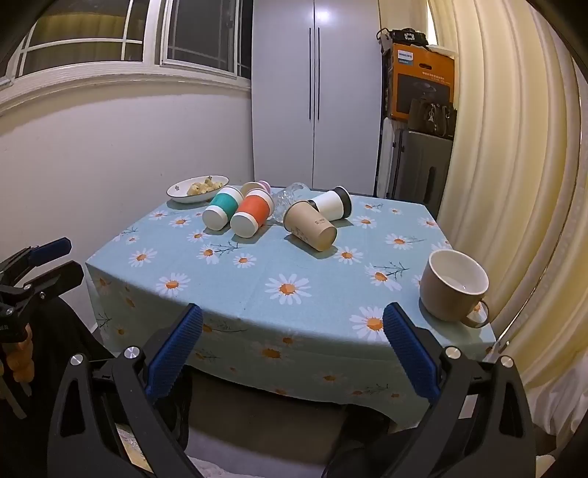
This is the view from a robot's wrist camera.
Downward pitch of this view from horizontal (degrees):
31°
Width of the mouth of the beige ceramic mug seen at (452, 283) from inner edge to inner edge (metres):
0.09 metres
